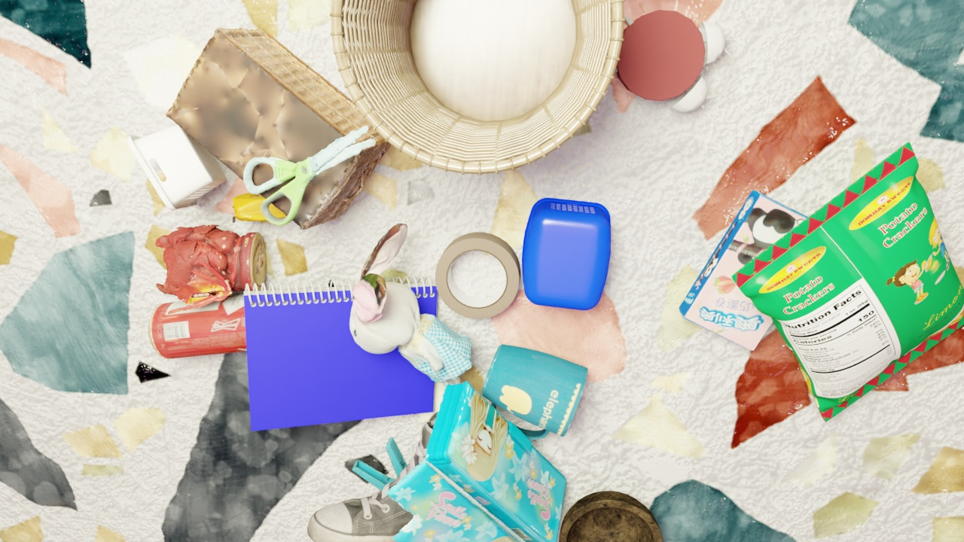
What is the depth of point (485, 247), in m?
0.760
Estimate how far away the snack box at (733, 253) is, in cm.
74.1
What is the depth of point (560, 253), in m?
0.715
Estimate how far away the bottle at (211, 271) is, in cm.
76.8
